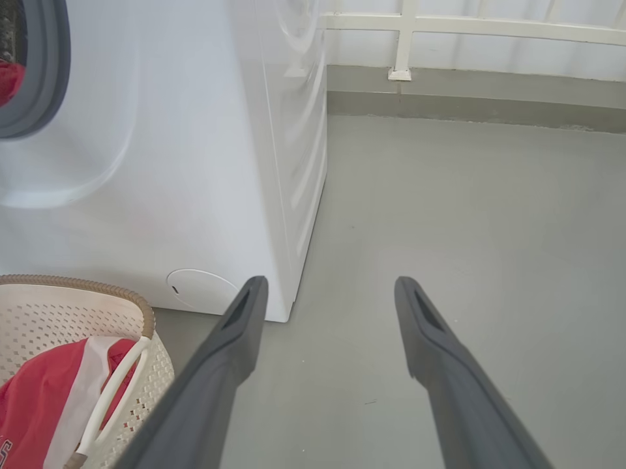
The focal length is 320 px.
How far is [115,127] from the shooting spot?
0.996 feet

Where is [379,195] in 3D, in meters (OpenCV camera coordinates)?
(0.151, -0.089, 0.734)

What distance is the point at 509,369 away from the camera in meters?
0.431

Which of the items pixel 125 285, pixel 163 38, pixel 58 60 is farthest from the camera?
pixel 125 285

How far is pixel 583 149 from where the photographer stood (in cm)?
84.8

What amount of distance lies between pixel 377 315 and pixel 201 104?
1.272 ft

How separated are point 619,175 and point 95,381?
113.4 cm

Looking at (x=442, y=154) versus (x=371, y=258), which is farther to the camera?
(x=442, y=154)

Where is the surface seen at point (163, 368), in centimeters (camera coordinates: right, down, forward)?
(-17.7, 15.9, 37.1)

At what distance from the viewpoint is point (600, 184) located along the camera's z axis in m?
0.734

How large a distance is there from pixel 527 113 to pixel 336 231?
722 millimetres

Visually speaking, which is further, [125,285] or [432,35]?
[432,35]

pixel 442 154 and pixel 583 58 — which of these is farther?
pixel 583 58

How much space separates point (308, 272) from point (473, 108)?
75.1 cm

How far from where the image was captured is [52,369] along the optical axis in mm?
379

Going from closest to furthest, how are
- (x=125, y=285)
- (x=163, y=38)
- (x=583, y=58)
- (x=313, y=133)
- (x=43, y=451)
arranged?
1. (x=163, y=38)
2. (x=43, y=451)
3. (x=125, y=285)
4. (x=313, y=133)
5. (x=583, y=58)

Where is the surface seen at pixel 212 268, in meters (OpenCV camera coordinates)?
(-0.124, 0.042, 0.397)

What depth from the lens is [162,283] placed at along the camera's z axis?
1.436 feet

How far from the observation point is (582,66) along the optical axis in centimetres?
104.6

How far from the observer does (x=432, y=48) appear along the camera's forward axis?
1.096m

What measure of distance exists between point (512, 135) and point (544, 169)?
17.8 centimetres

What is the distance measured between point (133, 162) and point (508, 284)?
1.885 ft

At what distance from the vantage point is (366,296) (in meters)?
0.533
